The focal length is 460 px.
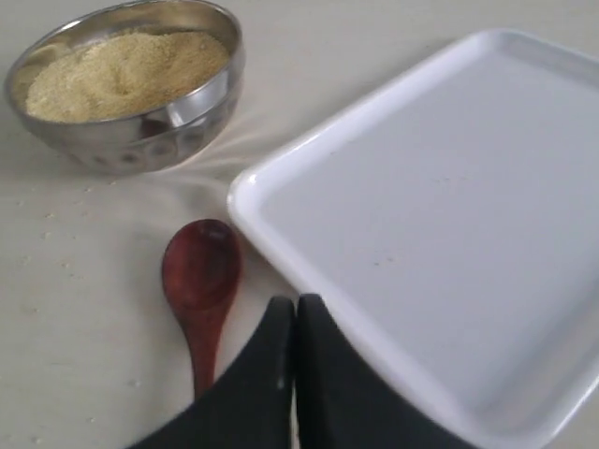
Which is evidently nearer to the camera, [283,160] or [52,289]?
[52,289]

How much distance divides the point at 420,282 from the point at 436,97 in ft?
0.511

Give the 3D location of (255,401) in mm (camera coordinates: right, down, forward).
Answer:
(-7, 30, 71)

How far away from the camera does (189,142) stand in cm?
25.9

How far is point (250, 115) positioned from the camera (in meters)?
0.331

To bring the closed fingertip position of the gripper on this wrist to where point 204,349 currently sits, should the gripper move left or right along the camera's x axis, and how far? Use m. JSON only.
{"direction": "left", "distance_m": 0.041}

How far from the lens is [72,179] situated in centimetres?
30.0

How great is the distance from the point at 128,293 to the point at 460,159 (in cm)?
20.4

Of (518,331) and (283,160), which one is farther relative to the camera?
(283,160)

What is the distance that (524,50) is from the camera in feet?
1.148

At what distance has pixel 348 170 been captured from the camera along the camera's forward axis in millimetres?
284

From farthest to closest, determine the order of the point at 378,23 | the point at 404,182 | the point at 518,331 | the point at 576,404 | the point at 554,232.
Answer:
1. the point at 378,23
2. the point at 404,182
3. the point at 554,232
4. the point at 518,331
5. the point at 576,404

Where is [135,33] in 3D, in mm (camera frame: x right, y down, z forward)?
(-115, -123, 330)

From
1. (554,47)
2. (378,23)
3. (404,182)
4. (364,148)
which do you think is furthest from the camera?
(378,23)

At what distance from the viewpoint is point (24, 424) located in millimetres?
197

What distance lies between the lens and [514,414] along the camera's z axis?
0.181 metres

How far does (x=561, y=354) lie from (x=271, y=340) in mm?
160

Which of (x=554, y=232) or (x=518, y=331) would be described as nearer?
(x=518, y=331)

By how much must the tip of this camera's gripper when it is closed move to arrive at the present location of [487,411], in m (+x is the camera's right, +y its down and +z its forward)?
(0.076, 0.050, 0.064)

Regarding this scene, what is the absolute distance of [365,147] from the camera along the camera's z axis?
0.976 ft

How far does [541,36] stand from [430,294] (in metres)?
0.262

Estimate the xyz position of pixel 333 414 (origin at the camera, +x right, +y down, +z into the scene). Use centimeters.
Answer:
(0.5, 3.0, 6.7)

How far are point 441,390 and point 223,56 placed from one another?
234 mm

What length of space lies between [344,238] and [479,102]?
0.491ft

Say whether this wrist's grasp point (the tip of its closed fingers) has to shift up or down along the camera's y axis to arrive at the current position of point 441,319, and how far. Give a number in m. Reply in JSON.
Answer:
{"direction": "down", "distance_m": 0.020}

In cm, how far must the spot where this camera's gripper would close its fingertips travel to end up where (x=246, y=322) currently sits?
10.5

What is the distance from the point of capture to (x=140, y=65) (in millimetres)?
309
